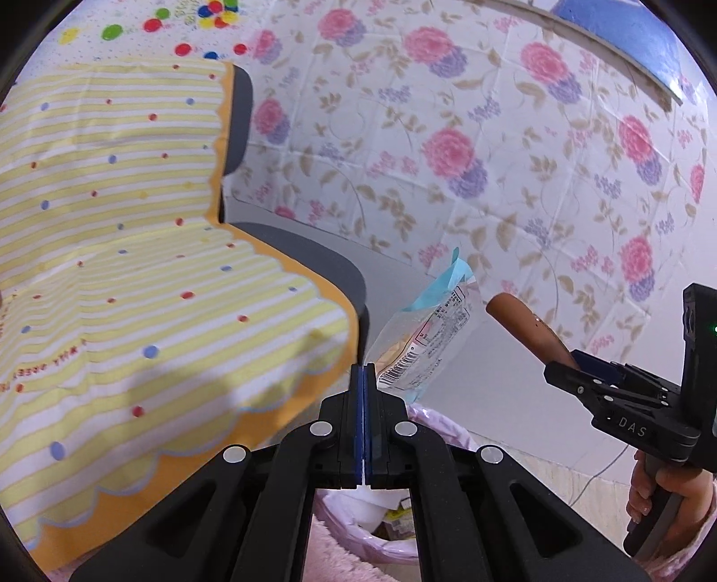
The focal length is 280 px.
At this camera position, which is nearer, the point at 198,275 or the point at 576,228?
the point at 198,275

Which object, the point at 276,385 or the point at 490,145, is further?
the point at 490,145

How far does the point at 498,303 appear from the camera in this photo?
8.07 inches

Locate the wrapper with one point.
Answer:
[425,344]

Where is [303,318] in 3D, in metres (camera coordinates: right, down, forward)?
(-0.060, 0.014, 0.284)

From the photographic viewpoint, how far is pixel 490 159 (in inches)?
18.03

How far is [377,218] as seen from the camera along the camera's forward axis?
61.5 cm

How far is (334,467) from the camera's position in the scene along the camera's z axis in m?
0.066

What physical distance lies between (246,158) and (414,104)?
0.505 meters

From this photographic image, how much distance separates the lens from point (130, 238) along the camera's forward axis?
1.107 feet

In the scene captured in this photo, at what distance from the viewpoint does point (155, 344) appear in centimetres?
19.3

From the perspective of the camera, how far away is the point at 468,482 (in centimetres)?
6.1

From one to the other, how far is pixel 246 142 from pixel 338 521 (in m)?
0.659

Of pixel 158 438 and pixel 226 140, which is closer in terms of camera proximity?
pixel 158 438

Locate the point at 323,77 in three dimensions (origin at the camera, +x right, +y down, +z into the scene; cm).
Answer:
(-9.2, -55.9, 50.5)

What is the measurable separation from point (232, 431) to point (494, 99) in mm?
668

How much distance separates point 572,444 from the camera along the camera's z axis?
0.614 metres

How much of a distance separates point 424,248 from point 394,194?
0.137 m
